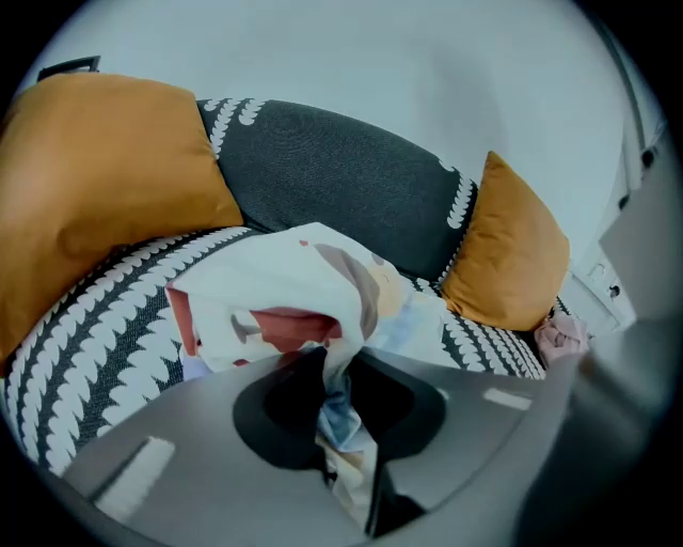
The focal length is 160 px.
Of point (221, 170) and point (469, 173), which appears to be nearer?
point (221, 170)

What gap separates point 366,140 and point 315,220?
20.4 centimetres

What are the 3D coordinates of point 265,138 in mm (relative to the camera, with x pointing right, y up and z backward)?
(-157, 283, -260)

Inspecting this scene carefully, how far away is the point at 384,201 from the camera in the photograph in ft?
1.050

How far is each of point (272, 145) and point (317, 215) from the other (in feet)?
0.588

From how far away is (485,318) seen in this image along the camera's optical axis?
0.283 m

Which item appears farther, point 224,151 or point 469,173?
point 469,173

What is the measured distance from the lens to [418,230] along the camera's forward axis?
344 mm

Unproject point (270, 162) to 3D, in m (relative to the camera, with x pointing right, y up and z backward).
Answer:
(-0.144, 0.229, -0.280)

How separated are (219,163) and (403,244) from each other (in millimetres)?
464

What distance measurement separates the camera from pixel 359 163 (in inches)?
11.49

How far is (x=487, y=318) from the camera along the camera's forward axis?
28.3cm

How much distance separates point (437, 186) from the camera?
1.014ft

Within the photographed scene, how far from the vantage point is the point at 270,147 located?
269mm

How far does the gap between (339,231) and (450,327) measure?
294mm

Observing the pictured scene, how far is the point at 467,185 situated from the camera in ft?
1.013
